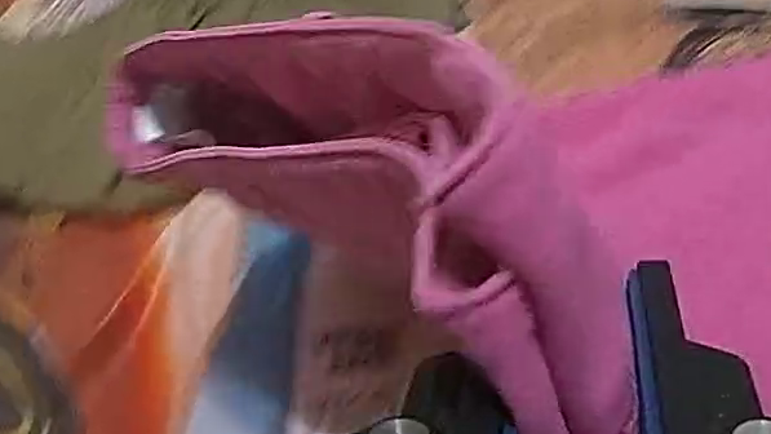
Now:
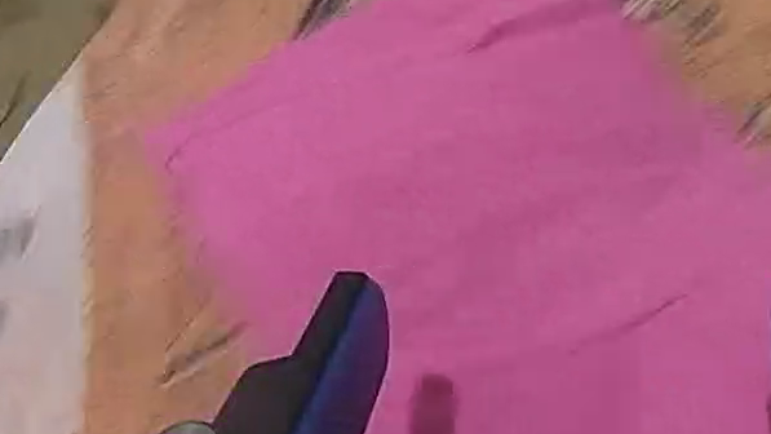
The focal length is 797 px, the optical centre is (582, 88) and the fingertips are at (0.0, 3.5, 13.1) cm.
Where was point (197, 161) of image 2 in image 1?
[574, 153]
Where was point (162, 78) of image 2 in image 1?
[539, 78]
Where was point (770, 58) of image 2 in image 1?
out of view
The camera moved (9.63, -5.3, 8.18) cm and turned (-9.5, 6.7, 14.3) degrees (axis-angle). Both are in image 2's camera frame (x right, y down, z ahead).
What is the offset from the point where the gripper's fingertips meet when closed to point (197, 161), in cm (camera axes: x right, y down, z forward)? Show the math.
Same point in image 1: (574, 153)
Lens distortion: too large to triangulate
Depth ≈ 25.1 cm
Right of the camera ≈ -13.3 cm
Down from the camera ≈ 2.5 cm
Offset = (right, down, depth) - fingertips = (-13.3, 2.5, 25.1) - (0.0, 3.5, 13.1) = (-13.3, -1.0, 12.0) cm
Between the fingers? no
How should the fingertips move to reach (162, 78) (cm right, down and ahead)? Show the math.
Same point in image 1: (539, 78)
Lens distortion: too large to triangulate
Depth ≈ 28.4 cm
Right of the camera ≈ -16.7 cm
Down from the camera ≈ -0.4 cm
Offset = (right, down, depth) - fingertips = (-16.7, -0.4, 28.4) - (0.0, 3.5, 13.1) = (-16.7, -3.9, 15.3) cm
Between the fingers? no
